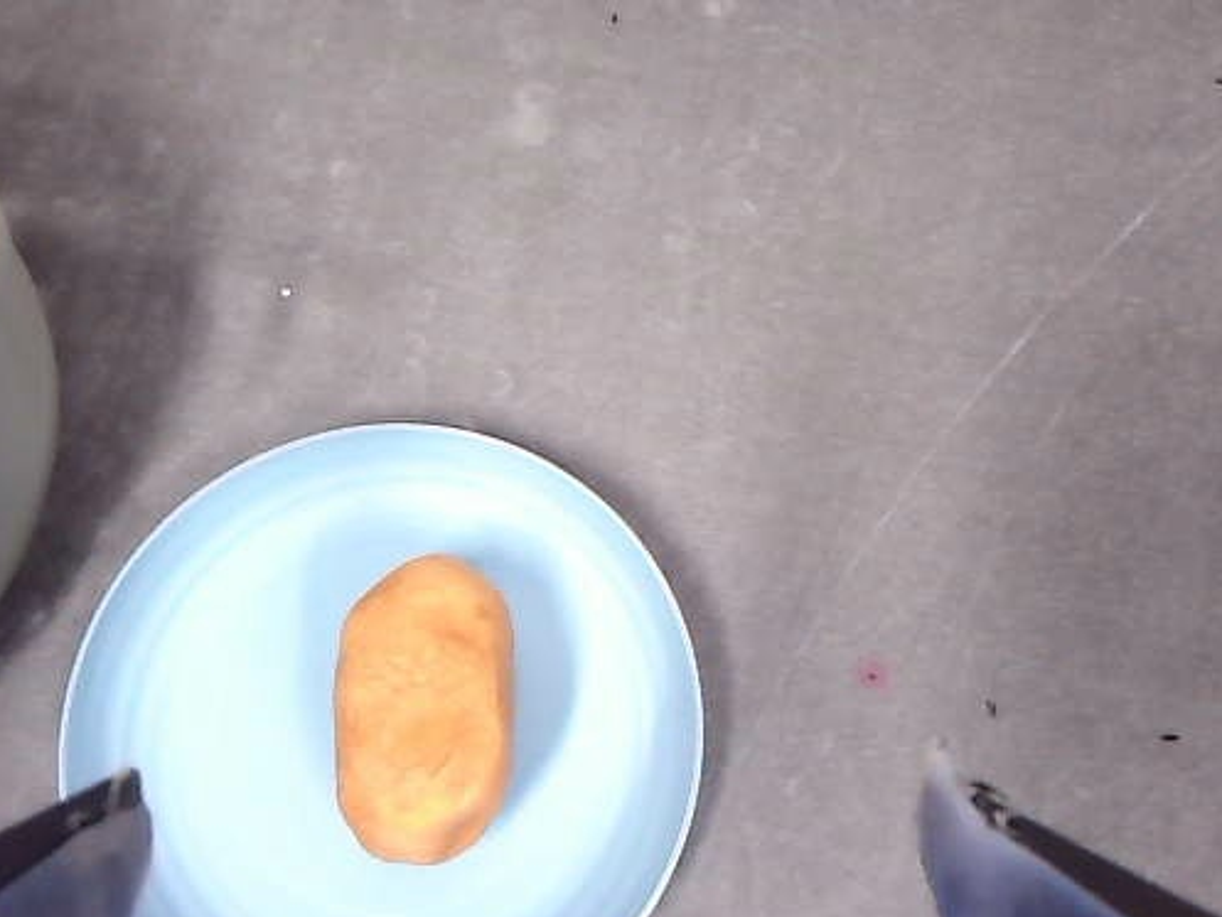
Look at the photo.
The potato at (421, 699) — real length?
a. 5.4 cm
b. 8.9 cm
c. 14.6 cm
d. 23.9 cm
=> b
